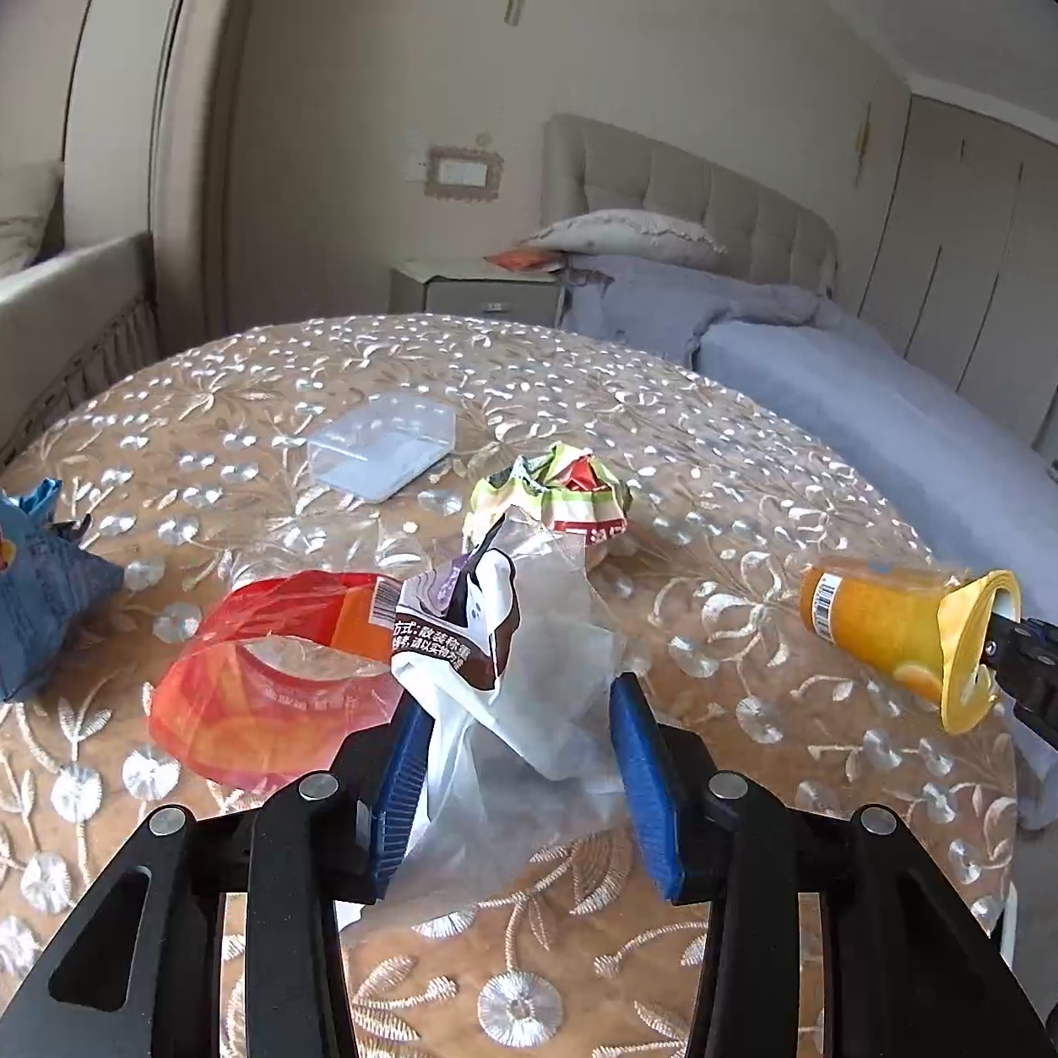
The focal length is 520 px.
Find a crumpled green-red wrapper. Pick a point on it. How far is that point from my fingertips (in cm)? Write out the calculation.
Where the fingertips would meet: pixel (517, 701), depth ≈ 13.1 cm
Crumpled green-red wrapper: pixel (556, 498), depth ≈ 20.3 cm
Forward = object depth - fingertip depth = 20.3 - 13.1 = 7.2 cm
Right of the fingertips ≈ 1.5 cm
Down from the fingertips ≈ -6.1 cm
Distance = √(forward² + right² + down²) = √(7.2² + 1.5² + (-6.1)²) = 9.6 cm
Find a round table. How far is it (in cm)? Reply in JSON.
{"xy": [727, 474], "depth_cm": 37.0}
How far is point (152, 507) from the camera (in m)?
0.244
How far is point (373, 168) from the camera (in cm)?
125.0
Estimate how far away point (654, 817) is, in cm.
7.3
